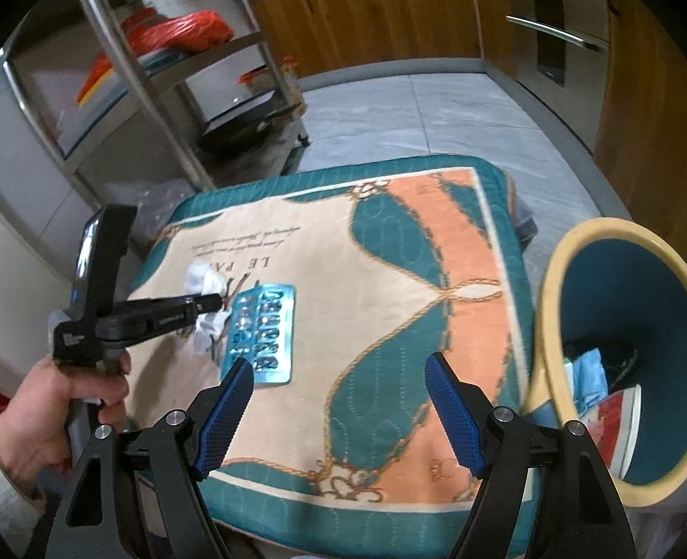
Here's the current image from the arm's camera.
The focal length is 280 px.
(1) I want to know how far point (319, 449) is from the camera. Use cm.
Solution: 17.0 cm
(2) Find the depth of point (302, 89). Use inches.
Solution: 52.8 in
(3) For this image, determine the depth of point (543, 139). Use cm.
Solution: 65.5 cm
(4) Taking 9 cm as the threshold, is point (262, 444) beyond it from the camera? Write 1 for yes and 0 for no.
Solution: 1
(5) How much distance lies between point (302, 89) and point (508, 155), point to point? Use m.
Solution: 1.241 m
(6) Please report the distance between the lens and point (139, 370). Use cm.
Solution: 25.1 cm
